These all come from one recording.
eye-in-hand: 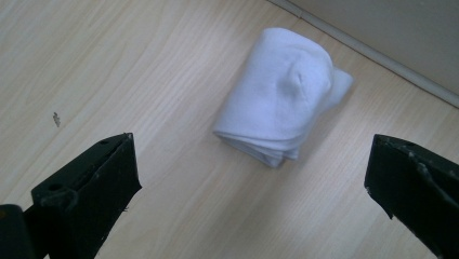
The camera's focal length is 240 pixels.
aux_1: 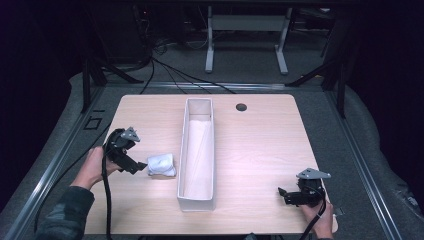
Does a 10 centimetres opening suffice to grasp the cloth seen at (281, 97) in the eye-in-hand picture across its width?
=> Yes
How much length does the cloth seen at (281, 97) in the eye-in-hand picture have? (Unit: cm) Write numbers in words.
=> Ten centimetres
